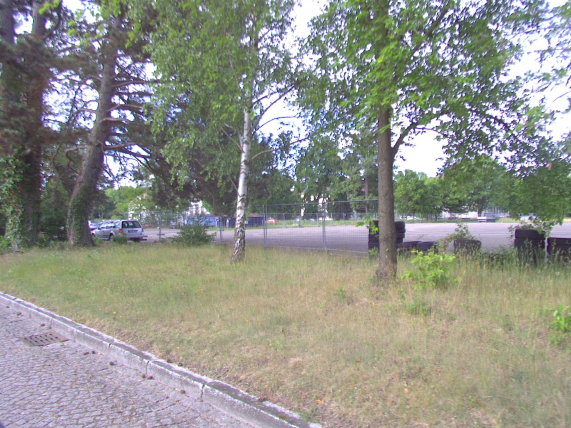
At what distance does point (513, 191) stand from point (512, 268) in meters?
1.60

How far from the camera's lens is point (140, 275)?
362 inches

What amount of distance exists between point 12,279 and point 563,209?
11519mm

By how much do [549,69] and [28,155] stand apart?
1705 centimetres

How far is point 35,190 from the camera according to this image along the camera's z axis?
625 inches

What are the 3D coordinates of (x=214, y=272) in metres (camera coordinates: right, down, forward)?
(-1.52, 1.23, 8.96)

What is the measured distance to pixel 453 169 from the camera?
6864 mm

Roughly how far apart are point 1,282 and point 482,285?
1008 centimetres

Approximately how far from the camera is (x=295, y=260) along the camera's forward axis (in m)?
10.5

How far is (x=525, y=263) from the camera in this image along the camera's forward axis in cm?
788

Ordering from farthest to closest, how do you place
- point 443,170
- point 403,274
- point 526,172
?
point 526,172 > point 443,170 > point 403,274

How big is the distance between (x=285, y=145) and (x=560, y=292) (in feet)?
22.4

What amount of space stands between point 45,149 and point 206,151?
757 centimetres

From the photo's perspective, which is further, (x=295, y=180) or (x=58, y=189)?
(x=58, y=189)

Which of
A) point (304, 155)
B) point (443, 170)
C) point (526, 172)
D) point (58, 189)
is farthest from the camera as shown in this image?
point (58, 189)

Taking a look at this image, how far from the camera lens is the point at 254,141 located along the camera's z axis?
11.3 metres

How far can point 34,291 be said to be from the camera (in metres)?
7.99

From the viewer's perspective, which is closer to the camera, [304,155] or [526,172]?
[526,172]

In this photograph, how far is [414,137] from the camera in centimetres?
678

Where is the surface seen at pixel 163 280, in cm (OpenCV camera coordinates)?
(-248, 132, 852)

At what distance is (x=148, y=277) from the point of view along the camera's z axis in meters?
8.69

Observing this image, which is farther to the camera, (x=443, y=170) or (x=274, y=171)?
(x=274, y=171)

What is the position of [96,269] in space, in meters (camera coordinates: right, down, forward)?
(-4.49, 1.30, 10.03)
